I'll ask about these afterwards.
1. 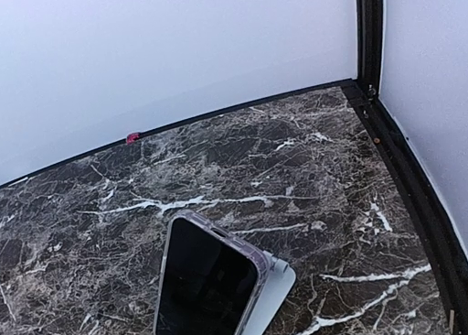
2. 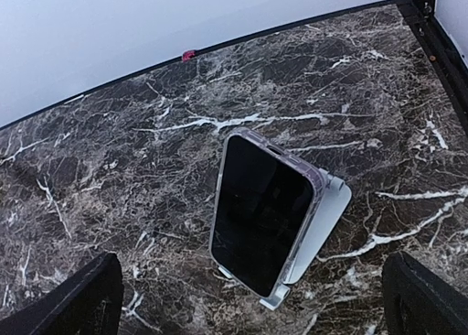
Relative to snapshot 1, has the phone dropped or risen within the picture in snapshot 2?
risen
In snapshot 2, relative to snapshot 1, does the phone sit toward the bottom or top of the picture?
top
